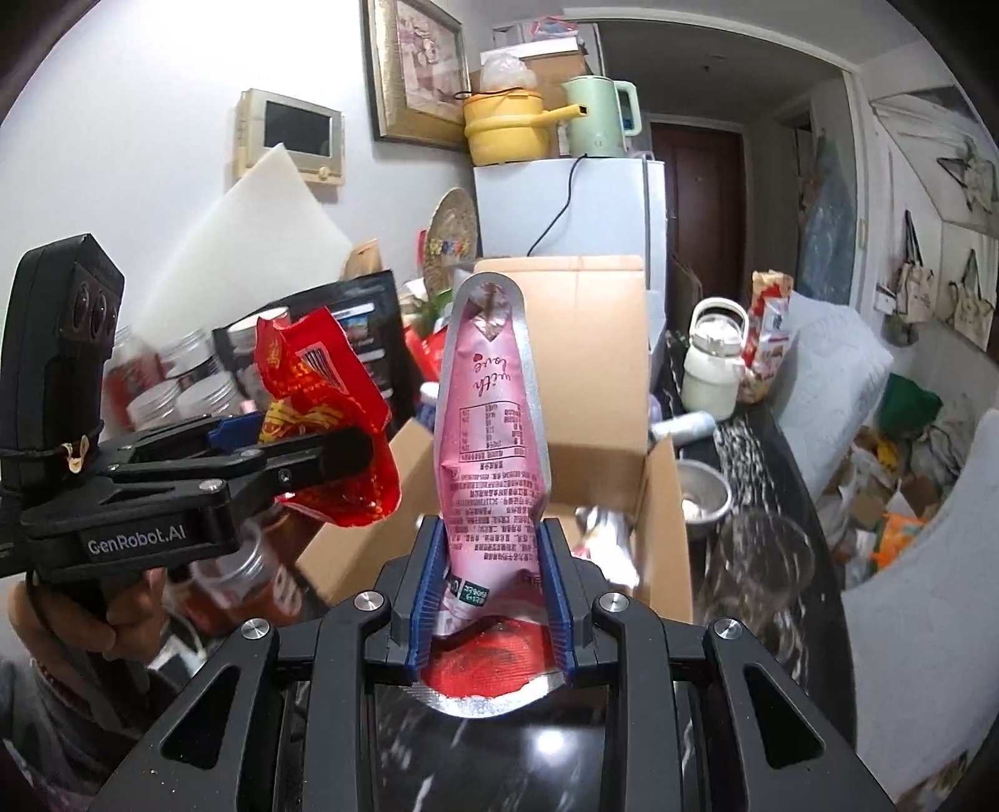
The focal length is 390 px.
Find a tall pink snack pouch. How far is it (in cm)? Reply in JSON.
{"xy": [491, 449], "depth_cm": 11.9}
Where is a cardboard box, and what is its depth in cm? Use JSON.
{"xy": [587, 328], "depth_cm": 42.4}
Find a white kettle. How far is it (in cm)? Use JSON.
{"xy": [712, 365], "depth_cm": 50.3}
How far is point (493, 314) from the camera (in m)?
0.136
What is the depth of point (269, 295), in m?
0.452
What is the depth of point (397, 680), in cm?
6.4
